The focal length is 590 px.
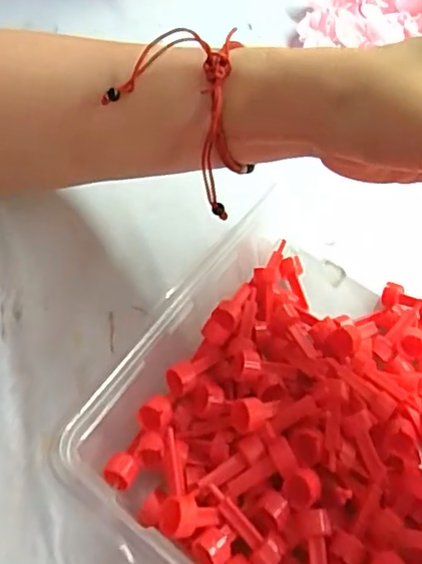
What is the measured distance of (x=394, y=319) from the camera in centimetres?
28.0

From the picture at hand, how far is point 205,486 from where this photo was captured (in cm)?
24.3

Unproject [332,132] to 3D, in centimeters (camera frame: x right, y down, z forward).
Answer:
(4.4, -5.5, 20.4)

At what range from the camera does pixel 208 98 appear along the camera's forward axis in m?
0.223

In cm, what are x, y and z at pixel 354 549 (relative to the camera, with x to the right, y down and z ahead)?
(5.2, 8.8, 23.0)

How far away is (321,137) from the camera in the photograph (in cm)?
21.1

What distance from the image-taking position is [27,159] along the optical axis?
0.901 ft

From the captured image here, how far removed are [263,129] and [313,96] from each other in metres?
0.030

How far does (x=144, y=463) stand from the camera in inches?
10.12

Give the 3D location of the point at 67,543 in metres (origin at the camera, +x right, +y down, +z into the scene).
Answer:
(-0.050, 0.090, 0.258)

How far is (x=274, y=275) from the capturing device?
28.6 cm

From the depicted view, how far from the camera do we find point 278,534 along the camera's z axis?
23.9cm

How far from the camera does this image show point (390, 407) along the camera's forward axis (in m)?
0.252
